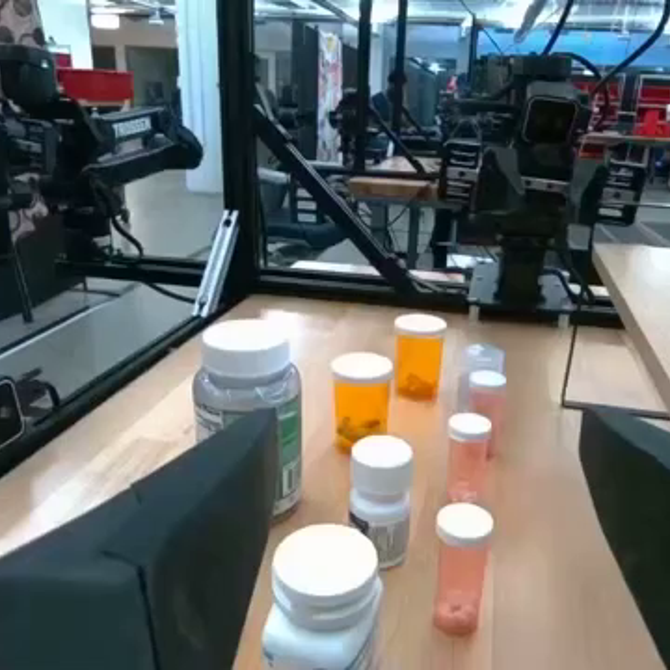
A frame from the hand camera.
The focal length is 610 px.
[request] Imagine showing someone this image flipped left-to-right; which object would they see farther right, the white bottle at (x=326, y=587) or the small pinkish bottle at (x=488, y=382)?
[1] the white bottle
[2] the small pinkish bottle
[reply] [1]
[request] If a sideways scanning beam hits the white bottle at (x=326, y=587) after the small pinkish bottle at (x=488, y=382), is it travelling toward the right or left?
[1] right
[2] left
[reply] [2]
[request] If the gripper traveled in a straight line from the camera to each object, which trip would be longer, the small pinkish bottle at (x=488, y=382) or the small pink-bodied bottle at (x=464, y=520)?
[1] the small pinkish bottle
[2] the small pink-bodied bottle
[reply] [1]
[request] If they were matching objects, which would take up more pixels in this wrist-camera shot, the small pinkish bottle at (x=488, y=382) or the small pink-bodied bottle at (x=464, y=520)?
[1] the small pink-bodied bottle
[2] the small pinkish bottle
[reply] [1]
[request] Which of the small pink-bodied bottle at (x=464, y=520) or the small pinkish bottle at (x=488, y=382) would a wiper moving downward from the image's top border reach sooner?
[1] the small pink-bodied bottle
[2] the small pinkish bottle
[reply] [2]
